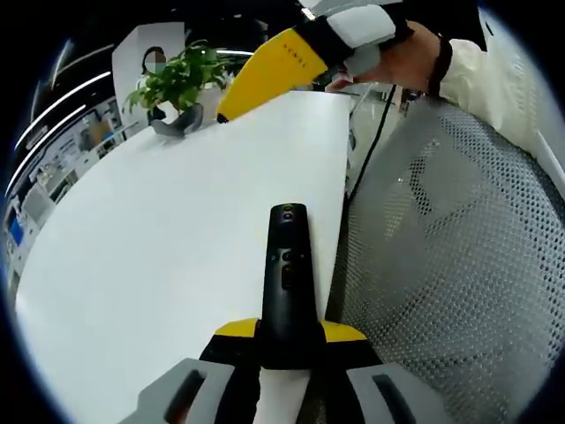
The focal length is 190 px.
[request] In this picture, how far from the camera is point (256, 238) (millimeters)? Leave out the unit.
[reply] 185
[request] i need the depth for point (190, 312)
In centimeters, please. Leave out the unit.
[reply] 13.0
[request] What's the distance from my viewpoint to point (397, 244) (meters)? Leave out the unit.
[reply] 0.137
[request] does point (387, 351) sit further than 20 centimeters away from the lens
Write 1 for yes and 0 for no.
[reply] 0
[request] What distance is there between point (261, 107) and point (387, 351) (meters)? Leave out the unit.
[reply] 0.808
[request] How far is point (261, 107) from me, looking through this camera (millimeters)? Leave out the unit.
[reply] 639
